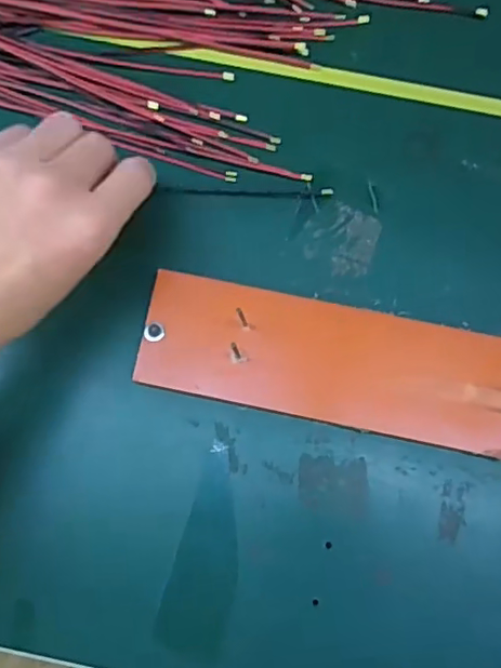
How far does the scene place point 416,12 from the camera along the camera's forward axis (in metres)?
0.435

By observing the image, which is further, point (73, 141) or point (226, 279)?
point (226, 279)

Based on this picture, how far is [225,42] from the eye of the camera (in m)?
0.433

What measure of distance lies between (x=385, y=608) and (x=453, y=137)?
0.303 metres

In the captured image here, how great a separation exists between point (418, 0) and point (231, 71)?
131 millimetres

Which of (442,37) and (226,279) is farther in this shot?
(442,37)

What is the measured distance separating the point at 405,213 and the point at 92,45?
23.2 centimetres

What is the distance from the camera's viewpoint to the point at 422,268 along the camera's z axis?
1.285ft

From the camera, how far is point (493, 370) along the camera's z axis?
35.6 centimetres

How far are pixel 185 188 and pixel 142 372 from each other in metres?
0.120

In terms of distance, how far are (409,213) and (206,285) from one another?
0.138 m

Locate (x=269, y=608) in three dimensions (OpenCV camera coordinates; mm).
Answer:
(12, 166, 342)

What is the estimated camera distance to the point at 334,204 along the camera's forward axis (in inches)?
15.94

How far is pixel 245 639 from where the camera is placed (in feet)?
1.110

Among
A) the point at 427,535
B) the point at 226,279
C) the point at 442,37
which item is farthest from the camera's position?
the point at 442,37

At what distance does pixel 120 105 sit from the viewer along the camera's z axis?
427 millimetres

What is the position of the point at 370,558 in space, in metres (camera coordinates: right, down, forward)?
(0.074, 0.138, 0.348)

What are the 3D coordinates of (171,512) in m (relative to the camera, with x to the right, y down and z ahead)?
(-0.047, 0.112, 0.363)

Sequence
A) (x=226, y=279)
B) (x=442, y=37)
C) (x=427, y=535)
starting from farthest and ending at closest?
(x=442, y=37) → (x=226, y=279) → (x=427, y=535)

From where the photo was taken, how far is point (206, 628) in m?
0.342

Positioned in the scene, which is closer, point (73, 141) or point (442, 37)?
point (73, 141)

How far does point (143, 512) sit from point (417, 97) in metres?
0.321

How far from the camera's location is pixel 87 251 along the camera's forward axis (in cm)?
33.3
